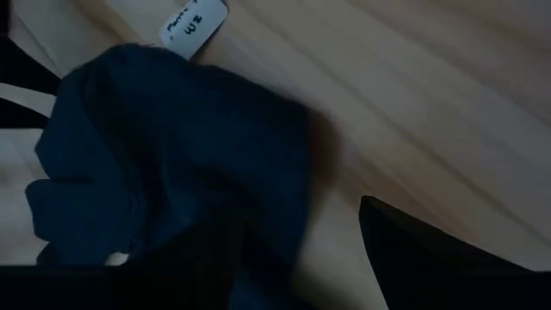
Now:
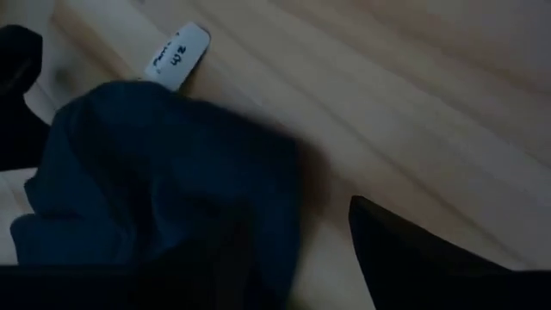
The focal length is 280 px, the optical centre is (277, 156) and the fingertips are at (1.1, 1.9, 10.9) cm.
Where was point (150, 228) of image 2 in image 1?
[162, 196]
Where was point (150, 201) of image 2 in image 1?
[162, 169]
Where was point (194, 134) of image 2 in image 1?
[207, 103]
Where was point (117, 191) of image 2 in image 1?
[129, 158]
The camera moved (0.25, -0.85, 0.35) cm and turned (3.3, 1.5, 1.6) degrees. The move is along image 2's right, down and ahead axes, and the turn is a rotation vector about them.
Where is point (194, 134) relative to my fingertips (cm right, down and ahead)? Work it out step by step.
In image 1: (207, 103)
Lens distortion: small
With the camera's turn undone = (207, 103) rotated by (-3.3, -1.5, -1.6) degrees = (199, 121)
Shift in y = 121 - 134 = -13 px
Pixels from centre = 121 - 156 = -35 px
Depth = (focal length * move down - pixels from centre * move ahead) / shift = (280 * (-0.85) - (-35) * 0.35) / (-13) = (-238 - (-12.25)) / (-13) = -225.75 / (-13) = 17.4 cm
Right of the camera = (x - centre x) * depth / focal length = (194 - 277) * 17.4 / 280 = -5.2 cm
Down from the camera = (y - centre y) * depth / focal length = (134 - 156) * 17.4 / 280 = -1.4 cm
From the fingertips = (right, down, depth) - fingertips = (-5.2, -1.4, 17.4) - (1.1, 1.9, 10.9) = (-6.3, -3.3, 6.5) cm
Between the fingers? no
